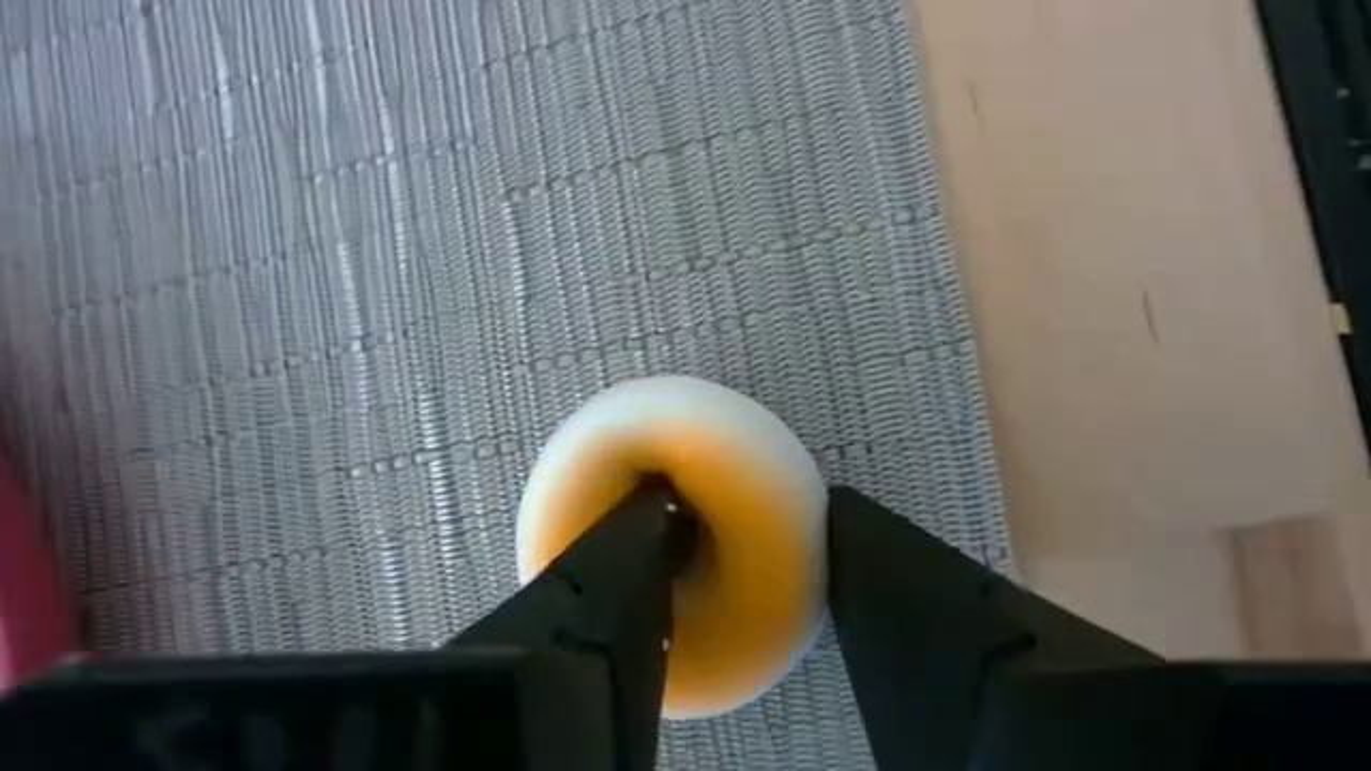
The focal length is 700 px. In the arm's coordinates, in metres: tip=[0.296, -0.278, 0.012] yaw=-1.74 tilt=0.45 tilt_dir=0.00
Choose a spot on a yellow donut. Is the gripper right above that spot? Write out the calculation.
Yellow donut: at (673, 427)
Where the gripper would land: (755, 513)
Gap right in the image ≈ -0.011 m
Gap up in the image ≈ 0.013 m
Image right, in the arm's axes = (cos(yaw), sin(yaw)) = (cos(-1.74), sin(-1.74)) = (-0.168, -0.986)
Image up, in the arm's axes = (-sin(yaw), cos(yaw)) = (0.986, -0.168)
Move = gap right × image right + gap up × image up = -0.011 × (-0.168, -0.986) + 0.013 × (0.986, -0.168) = (0.015, 0.009) m
Goal = tip + move = (0.296, -0.278) + (0.015, 0.009) = (0.311, -0.269) m
Distance to move = √(0.015² + 0.009²) = 0.017 m
Lined up (within 0.02 m)? 0.017 < 0.02, so yes
